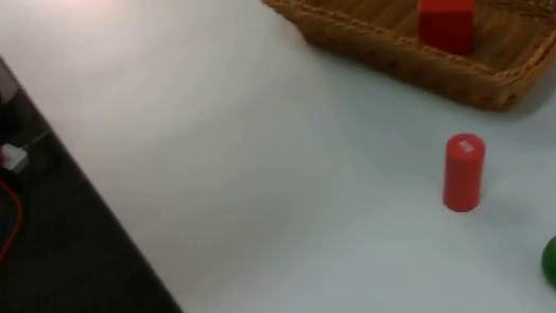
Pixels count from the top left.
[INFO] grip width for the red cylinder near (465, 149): 26 millimeters
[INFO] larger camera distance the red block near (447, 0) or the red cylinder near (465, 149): The red block
